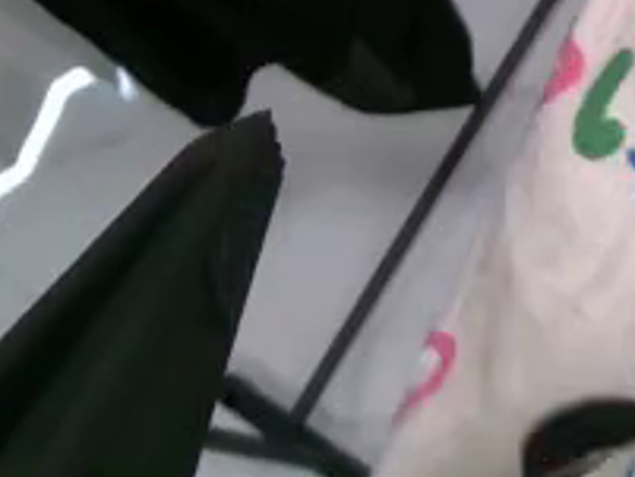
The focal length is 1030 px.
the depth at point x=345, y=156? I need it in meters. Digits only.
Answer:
1.401
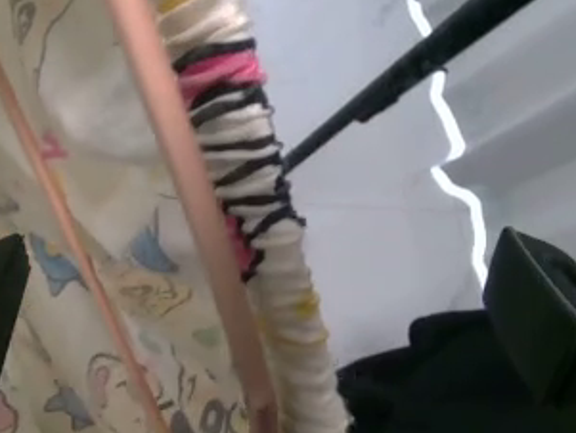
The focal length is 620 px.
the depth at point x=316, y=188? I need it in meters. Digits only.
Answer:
1.411
